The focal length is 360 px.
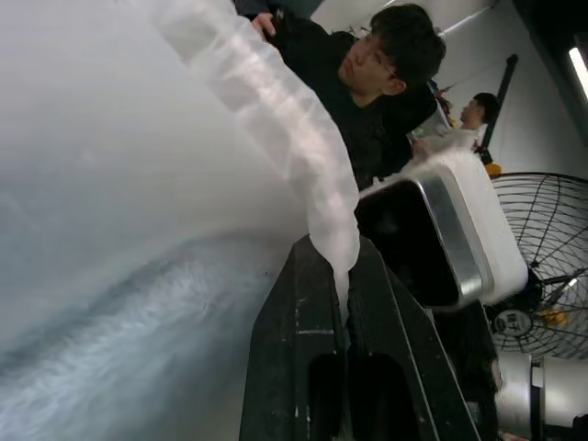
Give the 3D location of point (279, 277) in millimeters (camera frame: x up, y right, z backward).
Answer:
(-11, -3, -70)

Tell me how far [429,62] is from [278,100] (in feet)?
3.109

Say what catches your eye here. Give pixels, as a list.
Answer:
- fan [542,258]

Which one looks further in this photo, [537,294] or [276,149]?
[537,294]

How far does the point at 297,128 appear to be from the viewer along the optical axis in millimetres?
77

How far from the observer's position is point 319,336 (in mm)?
61

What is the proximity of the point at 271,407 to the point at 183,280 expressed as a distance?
0.161 feet

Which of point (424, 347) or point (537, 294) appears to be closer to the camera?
point (424, 347)

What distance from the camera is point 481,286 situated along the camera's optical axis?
114 millimetres

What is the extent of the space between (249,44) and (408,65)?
3.023 feet

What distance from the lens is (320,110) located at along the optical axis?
3.03 inches

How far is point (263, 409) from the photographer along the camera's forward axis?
5.3cm

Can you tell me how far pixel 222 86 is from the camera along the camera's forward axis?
84 millimetres

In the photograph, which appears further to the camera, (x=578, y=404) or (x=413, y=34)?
(x=413, y=34)

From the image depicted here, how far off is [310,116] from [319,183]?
0.049 feet

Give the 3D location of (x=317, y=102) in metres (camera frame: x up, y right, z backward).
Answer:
(0.026, 0.005, -0.077)

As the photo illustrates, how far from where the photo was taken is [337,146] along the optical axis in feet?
0.249

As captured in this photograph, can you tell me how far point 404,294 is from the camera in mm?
67
